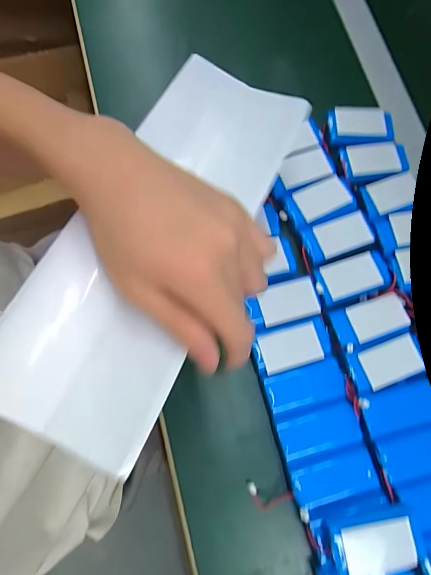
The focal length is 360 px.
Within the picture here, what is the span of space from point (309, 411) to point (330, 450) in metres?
0.034

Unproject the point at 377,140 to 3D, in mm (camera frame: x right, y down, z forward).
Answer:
(159, -145, 350)

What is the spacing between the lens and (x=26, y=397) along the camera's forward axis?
0.663 feet

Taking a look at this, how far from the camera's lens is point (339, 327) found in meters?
0.309

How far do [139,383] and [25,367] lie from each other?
0.222 ft

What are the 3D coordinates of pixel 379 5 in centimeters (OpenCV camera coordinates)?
(38.7, -66.5, 84.0)

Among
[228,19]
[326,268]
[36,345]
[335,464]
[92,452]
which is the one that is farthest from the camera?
[228,19]

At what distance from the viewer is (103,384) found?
20.9 centimetres

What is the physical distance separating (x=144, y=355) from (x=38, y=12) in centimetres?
113.6

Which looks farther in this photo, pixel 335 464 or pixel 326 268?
pixel 326 268

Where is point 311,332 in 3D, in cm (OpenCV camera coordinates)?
(8.2, 3.8, 30.5)

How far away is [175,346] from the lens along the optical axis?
20.6 cm

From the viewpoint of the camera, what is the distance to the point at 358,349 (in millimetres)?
303

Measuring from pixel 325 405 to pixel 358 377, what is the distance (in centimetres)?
3.7

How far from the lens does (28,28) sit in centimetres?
97.5

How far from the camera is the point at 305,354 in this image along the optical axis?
11.82 inches

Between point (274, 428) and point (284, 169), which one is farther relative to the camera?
point (284, 169)

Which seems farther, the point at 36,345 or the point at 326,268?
the point at 326,268

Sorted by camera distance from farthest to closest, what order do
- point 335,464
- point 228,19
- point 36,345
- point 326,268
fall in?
point 228,19 → point 326,268 → point 335,464 → point 36,345

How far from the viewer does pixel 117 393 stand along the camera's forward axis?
20.5 centimetres

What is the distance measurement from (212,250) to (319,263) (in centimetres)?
16.8

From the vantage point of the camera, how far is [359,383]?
0.298m

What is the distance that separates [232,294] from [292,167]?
199mm
